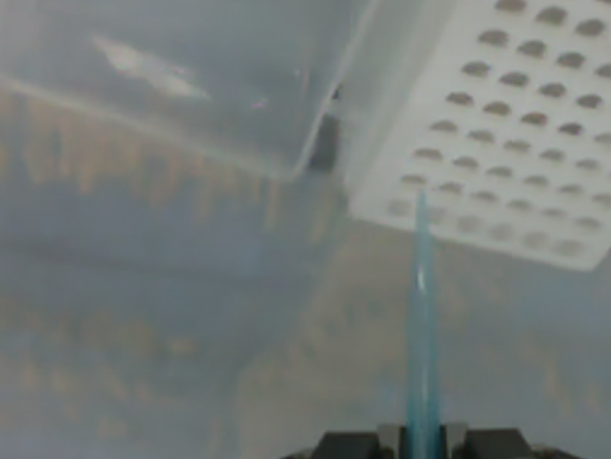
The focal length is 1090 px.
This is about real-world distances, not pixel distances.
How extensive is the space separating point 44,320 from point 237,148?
0.400ft

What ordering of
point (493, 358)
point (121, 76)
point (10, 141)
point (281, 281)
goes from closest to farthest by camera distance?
point (121, 76) → point (10, 141) → point (281, 281) → point (493, 358)

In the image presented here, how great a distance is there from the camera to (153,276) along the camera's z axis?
0.408 metres

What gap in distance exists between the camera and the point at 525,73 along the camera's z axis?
253mm

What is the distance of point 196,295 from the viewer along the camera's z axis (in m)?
0.416

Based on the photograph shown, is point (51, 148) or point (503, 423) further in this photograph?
point (503, 423)

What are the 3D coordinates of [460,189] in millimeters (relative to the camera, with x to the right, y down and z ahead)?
(41, -10, 285)

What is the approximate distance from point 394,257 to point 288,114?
79 millimetres

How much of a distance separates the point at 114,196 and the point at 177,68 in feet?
0.209

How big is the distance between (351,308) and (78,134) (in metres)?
0.125

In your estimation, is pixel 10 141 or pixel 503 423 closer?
pixel 10 141

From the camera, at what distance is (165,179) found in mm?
368

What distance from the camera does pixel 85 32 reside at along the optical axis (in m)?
0.321

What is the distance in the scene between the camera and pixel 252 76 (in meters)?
0.331

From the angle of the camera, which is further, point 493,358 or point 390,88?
point 493,358

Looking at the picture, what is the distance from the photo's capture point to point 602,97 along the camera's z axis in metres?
0.261

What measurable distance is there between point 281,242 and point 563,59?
0.161 m

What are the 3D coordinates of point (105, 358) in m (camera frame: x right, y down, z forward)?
(-0.078, 0.050, 0.449)

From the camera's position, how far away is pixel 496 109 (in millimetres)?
267

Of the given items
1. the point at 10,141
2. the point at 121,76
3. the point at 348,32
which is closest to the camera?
the point at 348,32

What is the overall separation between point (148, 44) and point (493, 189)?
0.112 metres

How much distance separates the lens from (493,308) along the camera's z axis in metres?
0.416

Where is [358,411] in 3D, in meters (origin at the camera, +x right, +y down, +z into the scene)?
(0.023, 0.078, 0.474)
